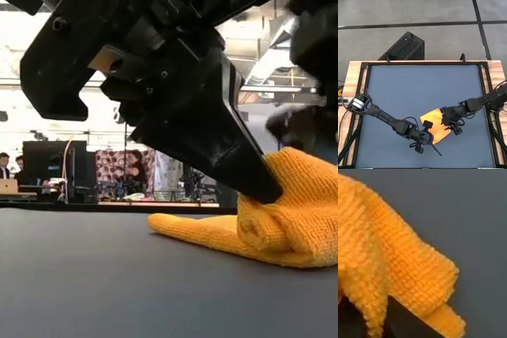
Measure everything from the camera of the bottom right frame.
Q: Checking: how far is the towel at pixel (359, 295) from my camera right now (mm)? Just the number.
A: 99
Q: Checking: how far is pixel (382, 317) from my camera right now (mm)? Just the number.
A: 91
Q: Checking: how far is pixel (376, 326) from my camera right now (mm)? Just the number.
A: 89
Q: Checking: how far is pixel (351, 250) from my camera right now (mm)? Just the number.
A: 103
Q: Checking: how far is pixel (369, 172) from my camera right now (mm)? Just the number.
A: 163
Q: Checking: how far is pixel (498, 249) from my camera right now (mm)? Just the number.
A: 148
